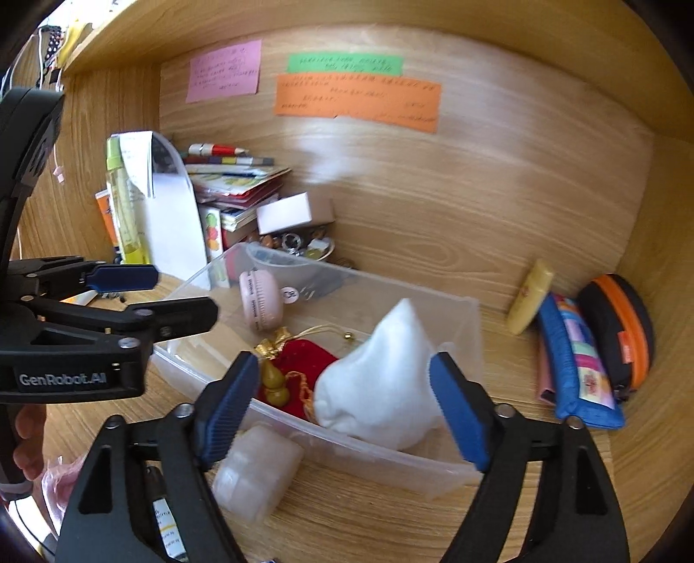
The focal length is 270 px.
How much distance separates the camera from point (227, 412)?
0.07 m

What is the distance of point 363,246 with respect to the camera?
358 millimetres

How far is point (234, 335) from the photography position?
0.20 meters

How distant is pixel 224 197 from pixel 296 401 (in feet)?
0.73

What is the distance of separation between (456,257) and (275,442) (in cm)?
29.7

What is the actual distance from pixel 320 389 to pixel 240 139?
13.83 inches

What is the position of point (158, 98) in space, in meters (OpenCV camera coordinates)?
(-0.333, -0.343, 0.303)

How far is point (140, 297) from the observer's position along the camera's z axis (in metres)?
0.29

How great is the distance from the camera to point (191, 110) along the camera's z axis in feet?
1.02

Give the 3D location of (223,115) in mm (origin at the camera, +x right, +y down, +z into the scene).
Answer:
(-178, -257, 309)

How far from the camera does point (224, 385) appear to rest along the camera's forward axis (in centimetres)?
8.1

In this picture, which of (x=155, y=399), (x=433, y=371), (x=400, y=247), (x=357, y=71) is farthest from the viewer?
(x=400, y=247)

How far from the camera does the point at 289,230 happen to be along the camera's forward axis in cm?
30.5

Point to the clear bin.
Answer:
(460,472)

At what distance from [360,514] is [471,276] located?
1.001ft

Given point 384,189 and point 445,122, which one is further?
point 384,189

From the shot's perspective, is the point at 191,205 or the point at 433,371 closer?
the point at 433,371

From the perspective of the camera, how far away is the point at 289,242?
0.30 meters
